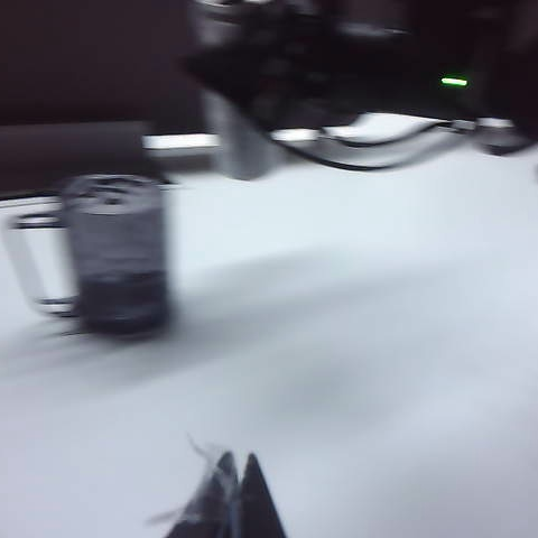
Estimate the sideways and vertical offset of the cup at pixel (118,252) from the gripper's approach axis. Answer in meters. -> Left 0.104 meters and down 0.074 meters
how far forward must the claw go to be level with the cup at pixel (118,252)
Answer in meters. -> Approximately 0.235 meters
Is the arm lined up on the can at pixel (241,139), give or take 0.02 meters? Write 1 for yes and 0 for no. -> 0
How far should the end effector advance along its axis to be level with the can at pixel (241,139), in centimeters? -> Approximately 33.9 centimeters
